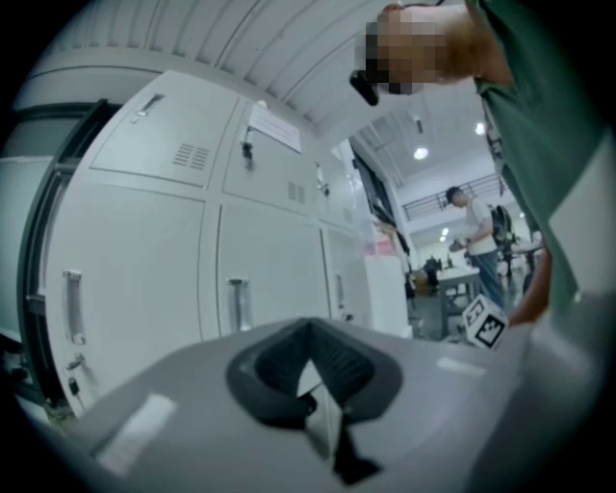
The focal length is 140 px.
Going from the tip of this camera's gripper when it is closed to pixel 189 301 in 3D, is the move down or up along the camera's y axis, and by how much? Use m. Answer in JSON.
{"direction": "down", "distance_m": 0.035}

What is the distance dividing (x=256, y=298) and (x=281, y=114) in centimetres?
159.2

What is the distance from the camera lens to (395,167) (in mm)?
4815

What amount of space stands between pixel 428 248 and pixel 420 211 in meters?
1.733

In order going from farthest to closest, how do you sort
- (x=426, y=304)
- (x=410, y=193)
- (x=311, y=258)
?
(x=410, y=193) > (x=426, y=304) > (x=311, y=258)

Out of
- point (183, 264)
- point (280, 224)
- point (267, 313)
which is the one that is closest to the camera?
point (183, 264)

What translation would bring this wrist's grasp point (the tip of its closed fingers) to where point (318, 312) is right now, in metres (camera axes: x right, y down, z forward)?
(0.014, 0.121, 0.255)

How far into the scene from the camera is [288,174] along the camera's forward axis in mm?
415

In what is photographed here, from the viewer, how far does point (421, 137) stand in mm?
3655

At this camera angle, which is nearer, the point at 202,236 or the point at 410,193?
the point at 202,236

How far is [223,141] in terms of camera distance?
28.5cm

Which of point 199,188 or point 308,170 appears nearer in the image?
point 199,188

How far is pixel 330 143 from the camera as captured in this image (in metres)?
1.444

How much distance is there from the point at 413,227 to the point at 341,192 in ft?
20.917

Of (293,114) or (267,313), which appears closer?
(267,313)

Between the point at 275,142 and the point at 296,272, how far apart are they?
1.387 feet

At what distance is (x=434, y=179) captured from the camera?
15.345ft

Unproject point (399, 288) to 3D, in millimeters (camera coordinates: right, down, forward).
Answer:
(579, 268, 826)

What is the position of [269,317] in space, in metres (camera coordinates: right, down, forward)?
(-0.081, 0.141, 0.267)

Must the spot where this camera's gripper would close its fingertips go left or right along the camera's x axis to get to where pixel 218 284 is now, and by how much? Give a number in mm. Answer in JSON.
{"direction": "left", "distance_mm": 165}

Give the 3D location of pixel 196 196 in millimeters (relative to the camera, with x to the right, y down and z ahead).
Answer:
(-215, -95, 228)

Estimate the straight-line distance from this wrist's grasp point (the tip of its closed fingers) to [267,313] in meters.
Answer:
0.199

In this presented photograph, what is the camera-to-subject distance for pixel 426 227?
499.4cm

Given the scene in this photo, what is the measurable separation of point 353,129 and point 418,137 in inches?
193.60

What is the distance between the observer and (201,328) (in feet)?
0.611

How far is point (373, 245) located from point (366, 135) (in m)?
4.525

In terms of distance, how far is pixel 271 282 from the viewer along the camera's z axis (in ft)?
0.963
